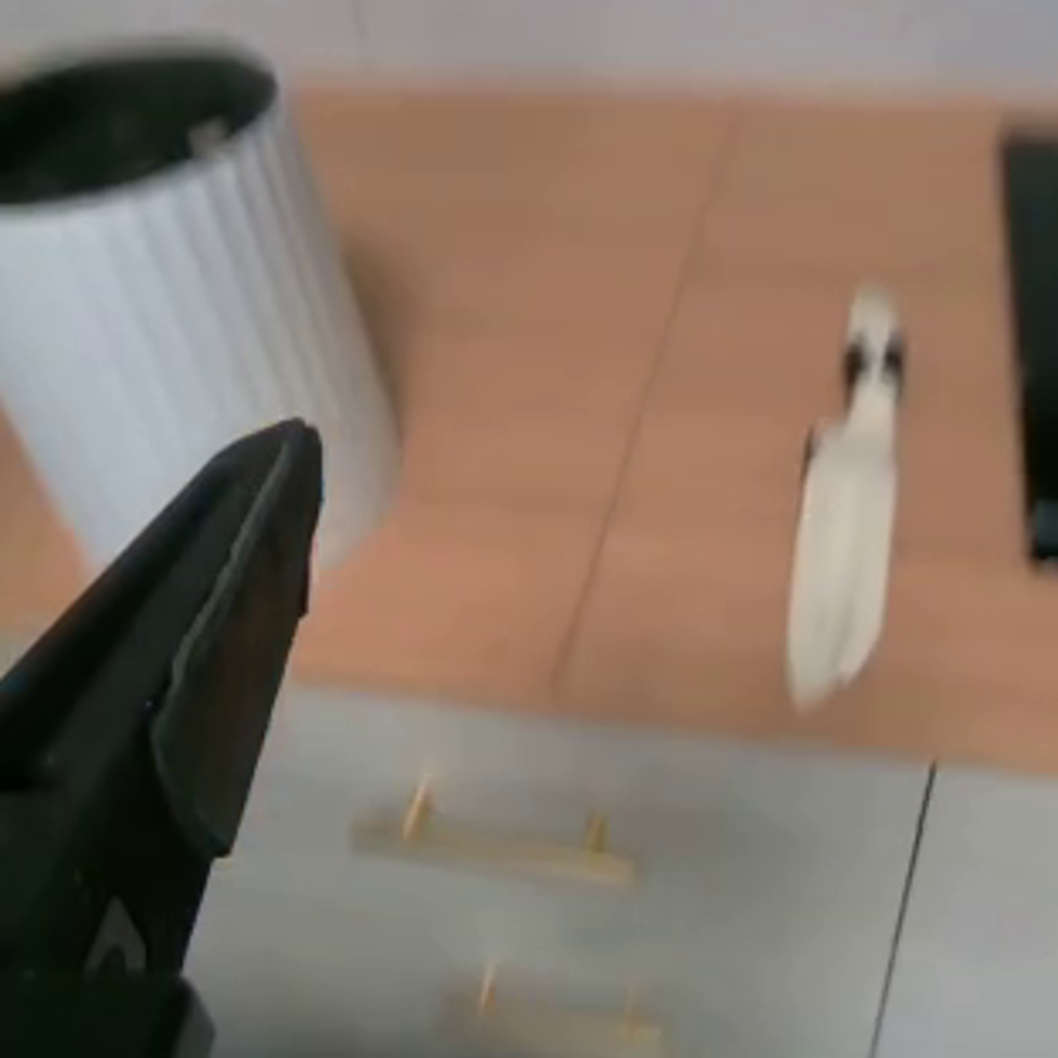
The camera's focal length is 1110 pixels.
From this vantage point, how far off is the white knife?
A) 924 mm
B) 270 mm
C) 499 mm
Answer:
C) 499 mm
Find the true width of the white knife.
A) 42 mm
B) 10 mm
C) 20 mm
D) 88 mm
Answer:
A) 42 mm
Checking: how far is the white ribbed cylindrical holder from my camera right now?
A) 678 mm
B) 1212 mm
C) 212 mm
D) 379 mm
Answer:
D) 379 mm
